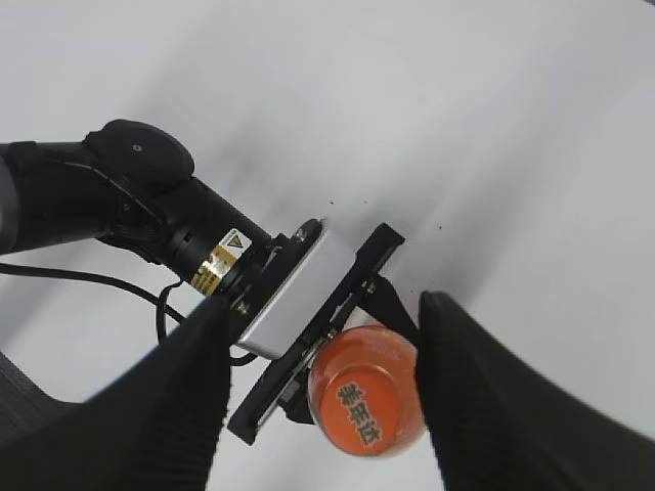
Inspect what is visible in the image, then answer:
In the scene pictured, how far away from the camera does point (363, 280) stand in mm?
315

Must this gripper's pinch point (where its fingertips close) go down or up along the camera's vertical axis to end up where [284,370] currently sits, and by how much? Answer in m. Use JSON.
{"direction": "down", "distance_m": 0.060}

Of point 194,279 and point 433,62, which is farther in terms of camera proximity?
point 433,62

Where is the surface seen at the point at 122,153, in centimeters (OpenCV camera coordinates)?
(-11.7, -4.2, 28.4)

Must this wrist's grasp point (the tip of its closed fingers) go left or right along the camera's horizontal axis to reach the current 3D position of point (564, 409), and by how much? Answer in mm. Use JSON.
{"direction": "right", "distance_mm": 35}

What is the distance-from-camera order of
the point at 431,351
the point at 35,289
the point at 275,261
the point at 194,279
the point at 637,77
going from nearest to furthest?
the point at 431,351, the point at 275,261, the point at 194,279, the point at 637,77, the point at 35,289

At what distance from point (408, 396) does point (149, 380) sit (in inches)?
5.42

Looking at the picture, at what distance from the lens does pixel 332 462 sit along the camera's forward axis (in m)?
0.41

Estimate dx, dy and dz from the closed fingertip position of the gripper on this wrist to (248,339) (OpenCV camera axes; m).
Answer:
(-0.036, 0.025, 0.107)

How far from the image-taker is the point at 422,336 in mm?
115

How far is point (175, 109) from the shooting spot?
49.0 centimetres

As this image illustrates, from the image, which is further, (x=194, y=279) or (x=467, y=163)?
(x=467, y=163)

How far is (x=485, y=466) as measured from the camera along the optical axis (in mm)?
78

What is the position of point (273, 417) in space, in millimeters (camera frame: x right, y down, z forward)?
(-47, 158, 417)

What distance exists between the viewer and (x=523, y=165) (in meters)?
0.42

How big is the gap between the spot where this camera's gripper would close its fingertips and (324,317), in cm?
17.5

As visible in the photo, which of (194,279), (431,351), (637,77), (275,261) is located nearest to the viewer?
(431,351)

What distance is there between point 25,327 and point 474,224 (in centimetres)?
42.2

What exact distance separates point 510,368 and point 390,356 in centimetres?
13.5

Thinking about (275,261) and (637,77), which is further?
(637,77)

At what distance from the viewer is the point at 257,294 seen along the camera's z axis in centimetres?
23.9

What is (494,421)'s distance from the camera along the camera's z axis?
0.242 ft

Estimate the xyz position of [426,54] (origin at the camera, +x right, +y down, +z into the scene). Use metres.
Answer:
(0.085, -0.152, 0.444)

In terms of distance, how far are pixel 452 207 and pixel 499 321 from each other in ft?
0.33

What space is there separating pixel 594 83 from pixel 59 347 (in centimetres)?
52.1

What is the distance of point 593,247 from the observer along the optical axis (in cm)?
40.1
